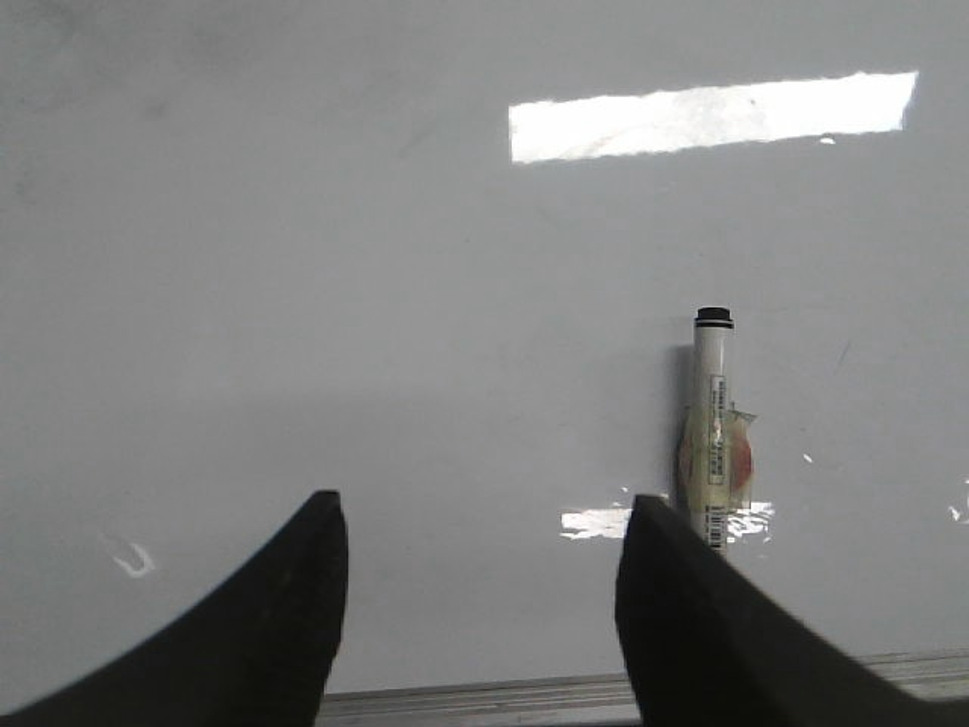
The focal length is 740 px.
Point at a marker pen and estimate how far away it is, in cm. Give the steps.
Position in the image: (712, 426)
Edge pixels: (679, 428), (746, 430)
Apparent size = sqrt((746 - 679)**2 + (430 - 428)**2) = 67 px
Actual size ~ 2.8 cm
Depth = focal length * actual size / apparent size = 740 * 2.8 / 67 = 30.9 cm
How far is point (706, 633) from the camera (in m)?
0.08
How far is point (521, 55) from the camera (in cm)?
36.5
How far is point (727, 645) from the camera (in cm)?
7.5
